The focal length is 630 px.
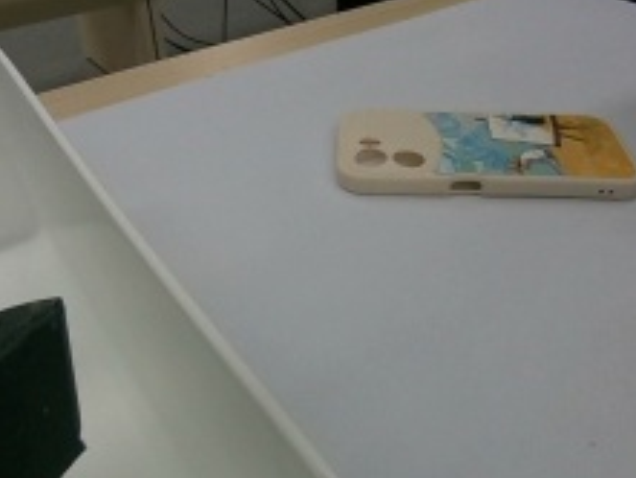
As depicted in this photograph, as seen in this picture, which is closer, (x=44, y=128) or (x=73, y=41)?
(x=44, y=128)

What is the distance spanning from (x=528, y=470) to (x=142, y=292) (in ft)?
0.468

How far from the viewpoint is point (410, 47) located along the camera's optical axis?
514 millimetres

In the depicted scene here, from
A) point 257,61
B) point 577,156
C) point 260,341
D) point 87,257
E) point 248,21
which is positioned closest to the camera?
point 87,257

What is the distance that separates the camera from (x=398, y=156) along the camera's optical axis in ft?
1.171

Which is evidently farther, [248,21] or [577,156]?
[248,21]

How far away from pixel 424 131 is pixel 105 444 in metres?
0.250

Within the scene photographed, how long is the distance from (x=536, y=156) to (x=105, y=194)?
9.99 inches

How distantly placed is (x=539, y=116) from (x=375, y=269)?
0.169 meters

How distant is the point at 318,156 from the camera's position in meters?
0.378

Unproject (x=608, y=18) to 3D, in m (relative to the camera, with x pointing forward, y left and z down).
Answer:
(0.566, -0.261, -0.197)

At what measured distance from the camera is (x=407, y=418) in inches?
8.97

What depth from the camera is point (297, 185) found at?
1.158 feet

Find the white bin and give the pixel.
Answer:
(84,361)

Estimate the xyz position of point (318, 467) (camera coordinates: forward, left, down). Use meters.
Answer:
(0.110, 0.000, 0.041)

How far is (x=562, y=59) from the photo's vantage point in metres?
0.494

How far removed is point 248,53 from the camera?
1.835 feet

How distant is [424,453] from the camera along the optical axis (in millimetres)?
216
